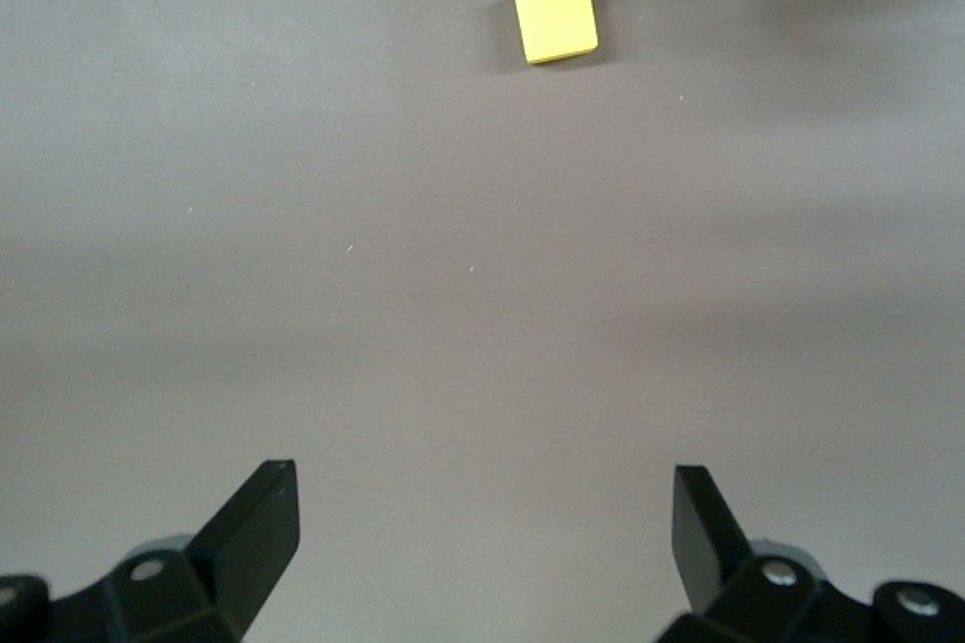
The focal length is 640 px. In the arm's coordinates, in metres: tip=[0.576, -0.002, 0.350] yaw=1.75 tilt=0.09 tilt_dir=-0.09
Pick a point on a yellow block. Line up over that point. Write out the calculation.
Yellow block: pixel (556, 22)
Spot straight below the gripper: (525, 235)
Error right in the picture ≈ 0.023 m
Error up in the picture ≈ 0.153 m
Picture right, in the arm's axes = (cos(yaw), sin(yaw)) = (cos(1.75), sin(1.75)) = (-0.178, 0.984)
Picture up, in the arm's axes = (-sin(yaw), cos(yaw)) = (-0.984, -0.178)
Move = error right × picture right + error up × picture up = 0.023 × (-0.178, 0.984) + 0.153 × (-0.984, -0.178) = (-0.155, -0.005) m
Goal = tip + move = (0.576, -0.002) + (-0.155, -0.005) = (0.421, -0.007) m
Distance to move = √((-0.155)² + (-0.005)²) = 0.155 m
Lined up to begin with (within 0.02 m)? 0.155 ≥ 0.02, so no
